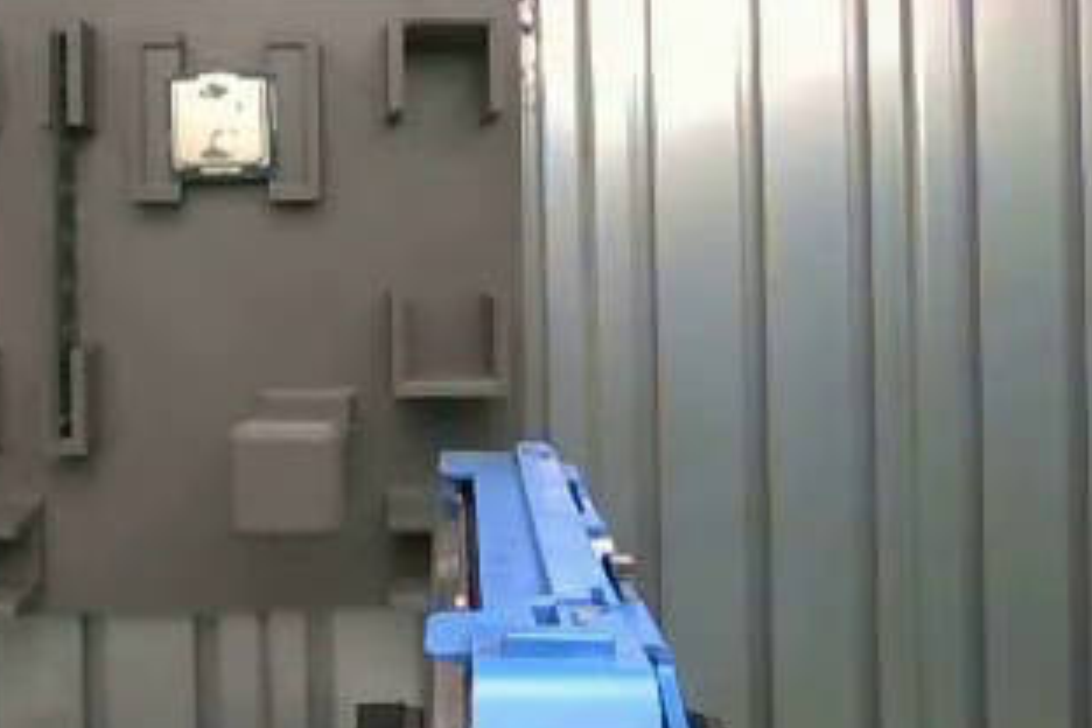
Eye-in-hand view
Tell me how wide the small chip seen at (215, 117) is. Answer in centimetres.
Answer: The small chip seen at (215, 117): about 3.5 centimetres.
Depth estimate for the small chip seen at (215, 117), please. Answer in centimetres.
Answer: It's 47.4 centimetres away.
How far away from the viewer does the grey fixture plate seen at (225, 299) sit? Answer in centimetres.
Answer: I'd estimate 48.4 centimetres.
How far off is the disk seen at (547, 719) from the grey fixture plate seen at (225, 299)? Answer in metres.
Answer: That's roughly 0.374 metres.
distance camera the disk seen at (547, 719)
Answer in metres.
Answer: 0.121 metres.
